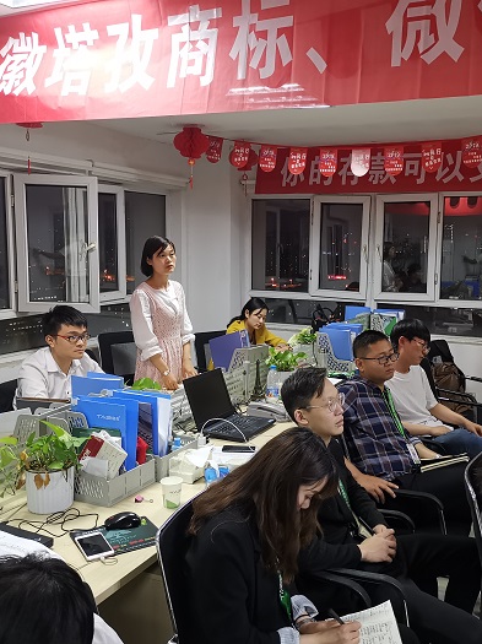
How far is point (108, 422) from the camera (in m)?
2.252
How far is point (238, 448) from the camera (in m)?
2.763
